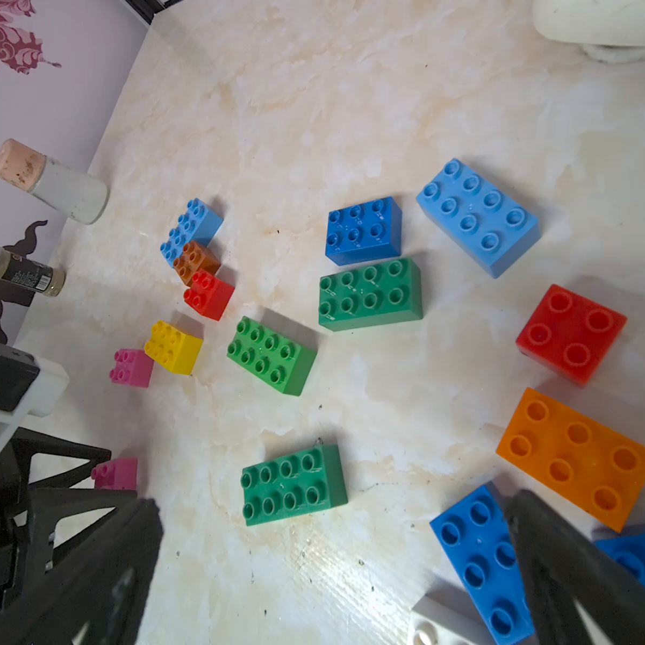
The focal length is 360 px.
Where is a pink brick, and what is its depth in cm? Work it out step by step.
Position in the image: (115, 475)
Opposite edges: (91, 473), (136, 474)
Size in the image = √((136 − 91)² + (474 − 473)²) = 45 px
Physical size ≈ 4.0 cm
Depth = focal length × physical size / size in the image = 360 × 4.0 / 45 = 32.0 cm
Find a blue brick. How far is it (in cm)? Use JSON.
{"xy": [491, 227], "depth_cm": 20.1}
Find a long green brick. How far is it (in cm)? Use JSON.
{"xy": [298, 485], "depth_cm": 21.6}
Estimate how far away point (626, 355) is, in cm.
16.8
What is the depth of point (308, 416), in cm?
25.1
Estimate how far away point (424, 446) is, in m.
0.204
